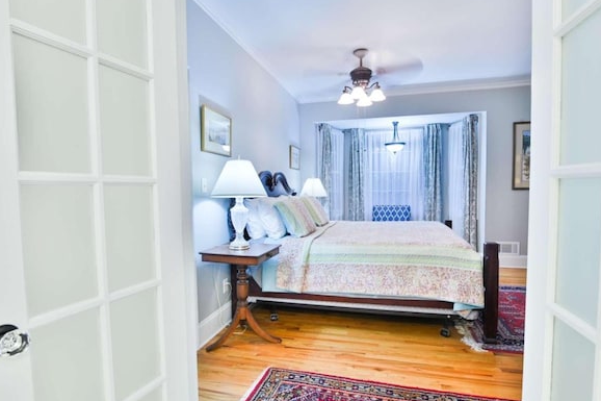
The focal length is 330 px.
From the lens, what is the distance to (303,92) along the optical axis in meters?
5.02

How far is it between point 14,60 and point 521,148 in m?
5.57

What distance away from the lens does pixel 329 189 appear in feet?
18.9

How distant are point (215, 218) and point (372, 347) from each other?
5.42 ft

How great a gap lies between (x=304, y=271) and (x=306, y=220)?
0.65 metres

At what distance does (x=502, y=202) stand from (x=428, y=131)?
5.51ft

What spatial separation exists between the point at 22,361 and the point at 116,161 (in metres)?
0.51

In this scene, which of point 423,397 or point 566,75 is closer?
point 566,75

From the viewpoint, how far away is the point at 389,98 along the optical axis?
509cm

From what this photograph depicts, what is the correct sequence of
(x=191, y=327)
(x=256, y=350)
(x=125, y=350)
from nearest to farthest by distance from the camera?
(x=125, y=350) < (x=191, y=327) < (x=256, y=350)

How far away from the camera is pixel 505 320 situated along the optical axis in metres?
2.88

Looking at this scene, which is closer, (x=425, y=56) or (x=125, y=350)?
(x=125, y=350)

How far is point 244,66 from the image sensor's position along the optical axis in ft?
11.3

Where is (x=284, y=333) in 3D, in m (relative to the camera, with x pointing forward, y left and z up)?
(2.69, 0.13, -1.10)

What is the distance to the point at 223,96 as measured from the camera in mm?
3002

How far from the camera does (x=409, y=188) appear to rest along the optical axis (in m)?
5.89

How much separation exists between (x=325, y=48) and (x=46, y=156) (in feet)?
10.6

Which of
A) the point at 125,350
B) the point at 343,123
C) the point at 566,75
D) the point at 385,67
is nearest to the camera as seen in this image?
the point at 566,75

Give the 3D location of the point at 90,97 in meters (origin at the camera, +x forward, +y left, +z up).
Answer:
(0.86, 0.54, 0.26)

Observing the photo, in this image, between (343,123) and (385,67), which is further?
(343,123)

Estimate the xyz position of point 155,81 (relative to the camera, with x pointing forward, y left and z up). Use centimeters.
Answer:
(106, 46, 38)

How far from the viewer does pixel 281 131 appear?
4649 mm

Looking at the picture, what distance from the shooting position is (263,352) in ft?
7.78
